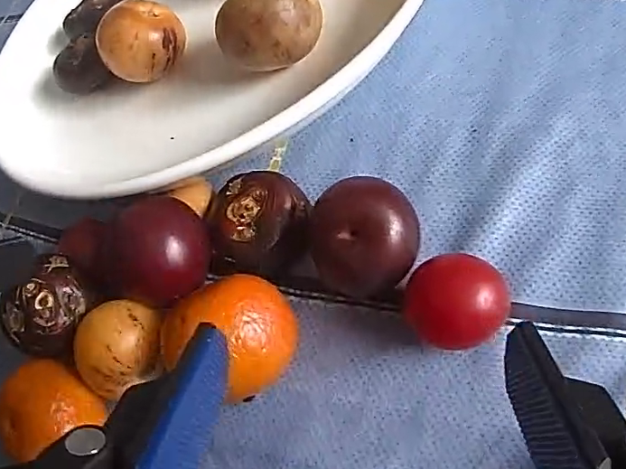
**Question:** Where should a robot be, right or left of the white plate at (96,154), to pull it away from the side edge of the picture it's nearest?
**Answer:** Right

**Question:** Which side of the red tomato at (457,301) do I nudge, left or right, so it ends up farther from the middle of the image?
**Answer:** Left

